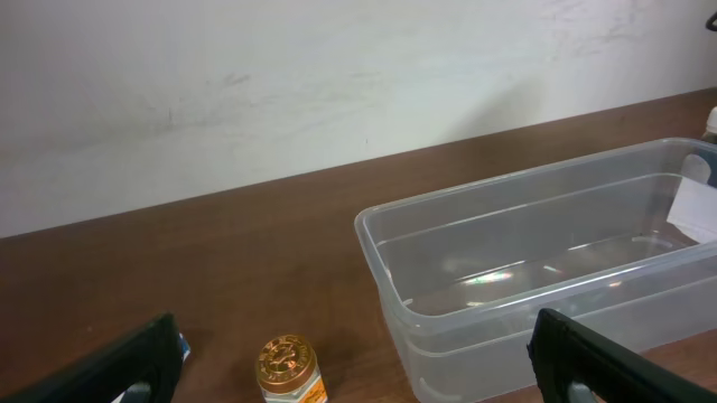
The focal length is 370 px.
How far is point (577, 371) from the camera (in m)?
0.08
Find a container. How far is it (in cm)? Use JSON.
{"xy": [578, 235], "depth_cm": 35.7}
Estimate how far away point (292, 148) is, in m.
0.61
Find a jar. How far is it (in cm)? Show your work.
Pixel: (289, 381)
Edges: (257, 381), (317, 365)
Size in the image = √((317 - 257)² + (381 - 365)²) = 62 px
True size ≈ 3.9 cm
Distance from the camera = focal length × true size / size in the image = 370 × 3.9 / 62 = 23.3 cm
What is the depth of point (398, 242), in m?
0.31
